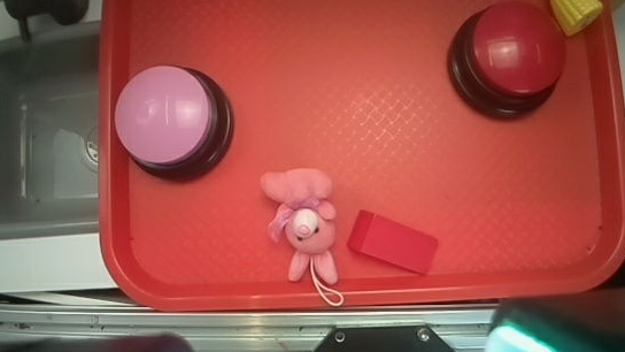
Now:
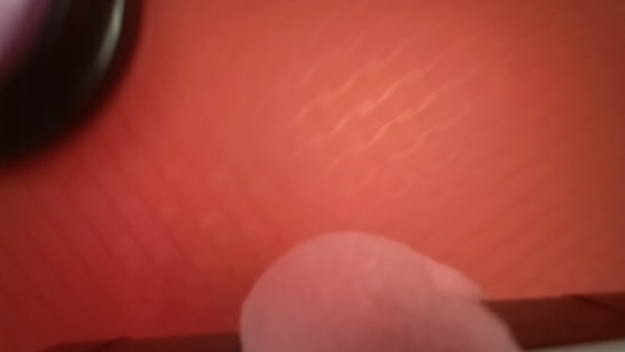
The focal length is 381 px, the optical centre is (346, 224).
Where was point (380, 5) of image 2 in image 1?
[315, 79]
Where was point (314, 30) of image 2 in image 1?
[293, 95]
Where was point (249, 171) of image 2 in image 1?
[282, 152]
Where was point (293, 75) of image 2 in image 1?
[289, 114]
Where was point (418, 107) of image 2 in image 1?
[339, 113]
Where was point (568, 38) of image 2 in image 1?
[396, 67]
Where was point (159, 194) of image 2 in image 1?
[252, 167]
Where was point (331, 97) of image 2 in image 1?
[305, 118]
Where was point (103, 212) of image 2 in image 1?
[234, 178]
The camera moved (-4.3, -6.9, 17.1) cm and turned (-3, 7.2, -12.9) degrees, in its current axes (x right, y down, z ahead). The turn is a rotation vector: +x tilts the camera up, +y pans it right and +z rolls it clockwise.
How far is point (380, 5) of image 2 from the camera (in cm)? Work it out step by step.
Match in image 1: (315, 79)
Lens distortion: small
Without the rotation = (315, 79) rotated by (3, -7.2, 12.9) degrees = (302, 45)
Parallax in x = 302 - 380 = -78 px
Pixels from centre = 302 - 346 = -44 px
Depth = (focal length × move right - pixels from centre × move ahead) / parallax = (381 × (-4.3) - (-44) × 17.1) / (-78) = (-1638.3 - (-752.4)) / (-78) = -885.9 / (-78) = 11.4 cm
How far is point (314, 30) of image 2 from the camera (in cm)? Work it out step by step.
Match in image 1: (293, 95)
Lens distortion: small
Without the rotation = (293, 95) rotated by (3, -7.2, 12.9) degrees = (276, 55)
Parallax in x = 276 - 314 = -38 px
Pixels from centre = 276 - 346 = -70 px
Depth = (focal length × move right - pixels from centre × move ahead) / parallax = (381 × (-4.3) - (-70) × 17.1) / (-38) = (-1638.3 - (-1197)) / (-38) = -441.3 / (-38) = 11.6 cm
